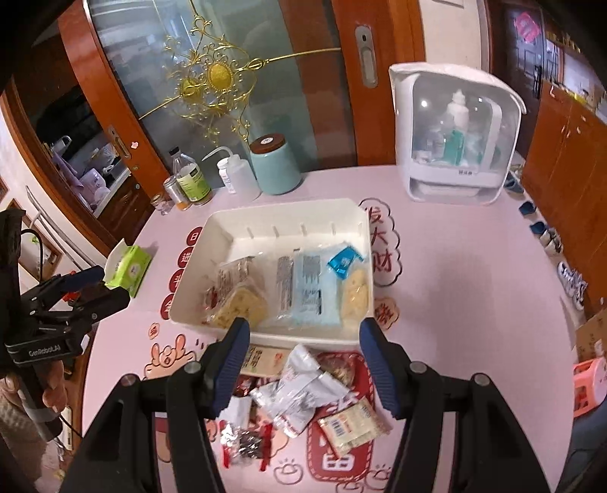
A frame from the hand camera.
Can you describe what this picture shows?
A robot's black gripper reaches over a pink table holding a white bin of packaged items, with more wrapped packets in front, bottles and a clear-fronted white case behind, and another handheld gripper at the left.
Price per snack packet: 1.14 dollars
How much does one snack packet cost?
One snack packet costs 1.14 dollars.
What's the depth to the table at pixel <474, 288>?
Approximately 32.5 centimetres.
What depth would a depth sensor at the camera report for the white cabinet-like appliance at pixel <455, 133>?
32.1 centimetres from the camera.
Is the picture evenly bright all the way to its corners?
No, the table is well lit but the corners of the picture fade to black.
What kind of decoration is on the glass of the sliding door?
The glass has an ornate gold design of curling scrollwork around a round centre.
